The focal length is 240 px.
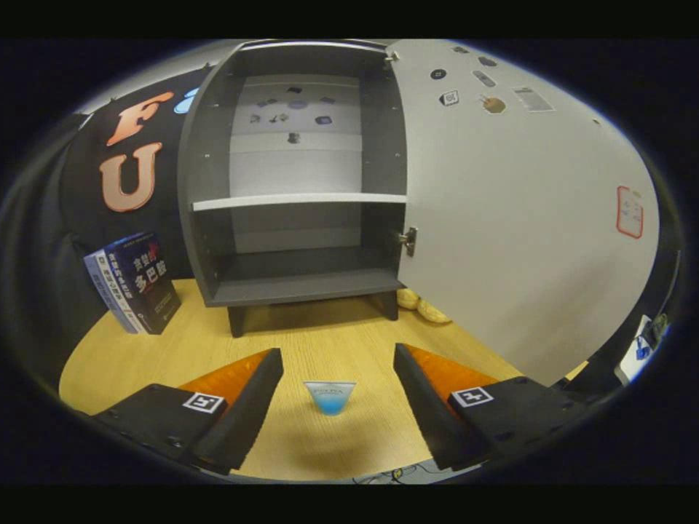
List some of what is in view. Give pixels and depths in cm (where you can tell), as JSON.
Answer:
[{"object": "small blue cup", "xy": [330, 397]}, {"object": "desk", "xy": [301, 349]}, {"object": "wooden table", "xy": [330, 343]}, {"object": "cabinet", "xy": [301, 183], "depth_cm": 66.6}]

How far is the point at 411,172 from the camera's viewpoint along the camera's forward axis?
1.438ft

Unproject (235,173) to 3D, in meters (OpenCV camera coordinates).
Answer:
(-0.324, -0.298, 0.590)

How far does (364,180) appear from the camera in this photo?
0.690 metres

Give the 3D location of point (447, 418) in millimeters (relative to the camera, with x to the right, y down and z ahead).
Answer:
(38, 66, 65)

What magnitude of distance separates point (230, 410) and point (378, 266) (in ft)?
2.014

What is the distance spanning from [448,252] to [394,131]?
0.338m

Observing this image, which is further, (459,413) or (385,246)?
(385,246)

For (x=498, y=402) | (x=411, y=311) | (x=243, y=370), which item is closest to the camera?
(x=498, y=402)

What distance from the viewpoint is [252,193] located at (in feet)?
2.069

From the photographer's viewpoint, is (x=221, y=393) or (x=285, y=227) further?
(x=285, y=227)

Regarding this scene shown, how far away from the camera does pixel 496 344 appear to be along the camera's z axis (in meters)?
0.304

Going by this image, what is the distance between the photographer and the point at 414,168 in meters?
0.427

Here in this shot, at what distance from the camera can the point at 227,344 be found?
1.459ft

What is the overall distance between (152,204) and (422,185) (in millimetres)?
877

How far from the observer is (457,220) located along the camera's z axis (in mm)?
354

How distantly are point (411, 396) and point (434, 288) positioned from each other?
36.8 centimetres

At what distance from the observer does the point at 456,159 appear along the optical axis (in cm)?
31.6
